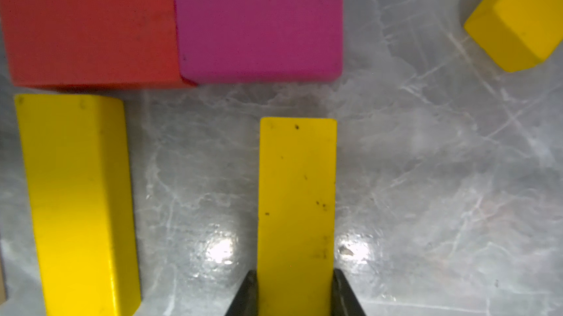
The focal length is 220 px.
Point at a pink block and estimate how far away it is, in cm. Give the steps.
Position in the image: (259, 34)
Opposite edges: (177, 36), (343, 33)
Size in pixels = √((343 - 177)² + (36 - 33)²) = 166 px
True size ≈ 6.1 cm
Depth = focal length · true size / size in pixels = 220 · 6.1 / 166 = 8.1 cm
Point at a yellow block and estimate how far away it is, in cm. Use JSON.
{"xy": [296, 196], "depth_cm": 7.9}
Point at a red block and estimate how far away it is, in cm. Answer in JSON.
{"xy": [91, 38], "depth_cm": 7.8}
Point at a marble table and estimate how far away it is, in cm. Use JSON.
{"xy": [469, 196], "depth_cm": 10.5}
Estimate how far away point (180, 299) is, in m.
0.11
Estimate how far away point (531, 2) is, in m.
0.08
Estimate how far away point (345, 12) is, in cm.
9.2
